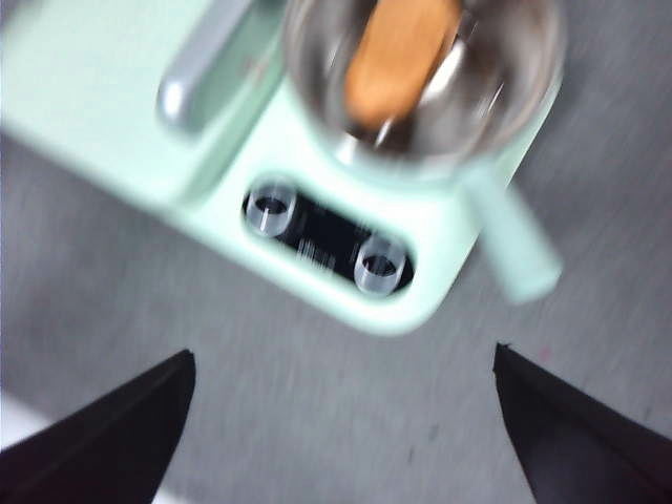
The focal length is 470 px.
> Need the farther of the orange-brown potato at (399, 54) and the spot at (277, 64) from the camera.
spot at (277, 64)
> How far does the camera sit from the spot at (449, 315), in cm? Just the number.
38.9
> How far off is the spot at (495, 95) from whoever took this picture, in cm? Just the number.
29.4
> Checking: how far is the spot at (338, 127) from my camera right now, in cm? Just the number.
26.6
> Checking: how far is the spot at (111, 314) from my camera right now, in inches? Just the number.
15.6
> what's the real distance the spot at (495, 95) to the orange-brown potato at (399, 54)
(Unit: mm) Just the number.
68
